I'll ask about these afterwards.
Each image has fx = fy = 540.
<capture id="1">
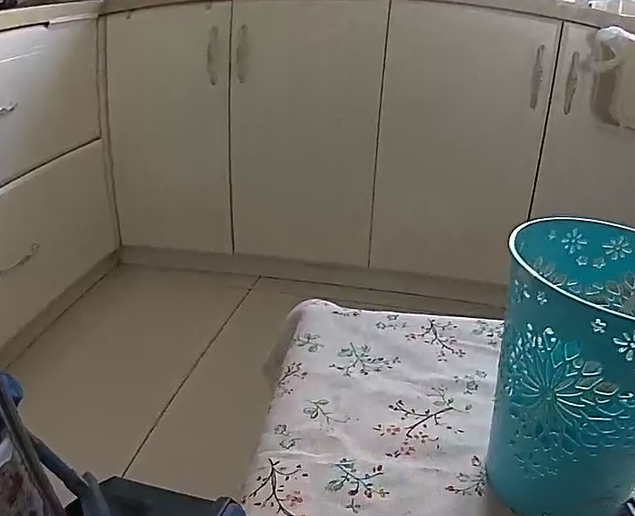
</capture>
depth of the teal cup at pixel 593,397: 0.23 meters
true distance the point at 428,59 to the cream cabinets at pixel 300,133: 0.35 meters
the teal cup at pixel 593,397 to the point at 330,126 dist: 1.11 meters
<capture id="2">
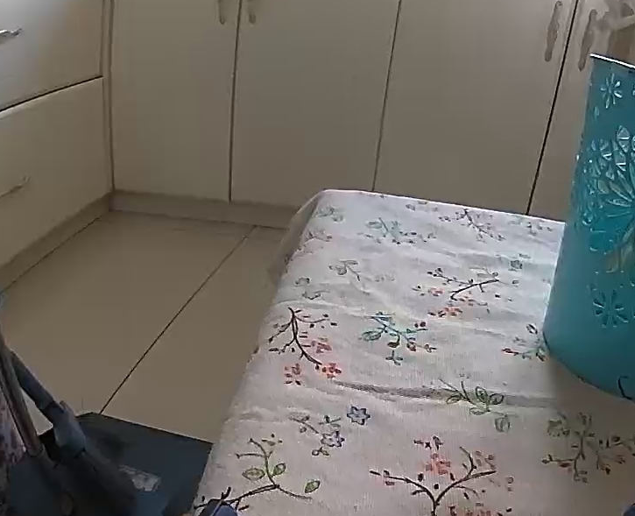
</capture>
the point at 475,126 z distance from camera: 1.18 meters
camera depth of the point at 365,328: 0.28 meters
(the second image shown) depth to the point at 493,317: 0.30 meters
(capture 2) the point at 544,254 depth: 0.38 meters
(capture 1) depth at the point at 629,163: 1.08 meters
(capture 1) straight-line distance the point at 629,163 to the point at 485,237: 0.40 meters
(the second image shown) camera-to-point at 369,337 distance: 0.27 meters
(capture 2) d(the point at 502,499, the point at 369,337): 0.11 meters
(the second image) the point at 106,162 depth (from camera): 1.44 meters
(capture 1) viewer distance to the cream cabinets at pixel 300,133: 1.29 meters
